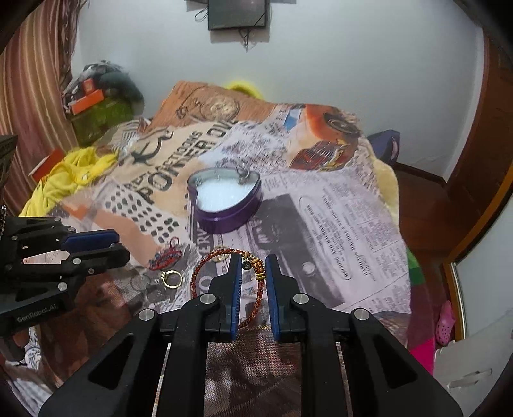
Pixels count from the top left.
width of the purple heart-shaped box	0.088 meters.
distance camera to the purple heart-shaped box	0.264 meters.
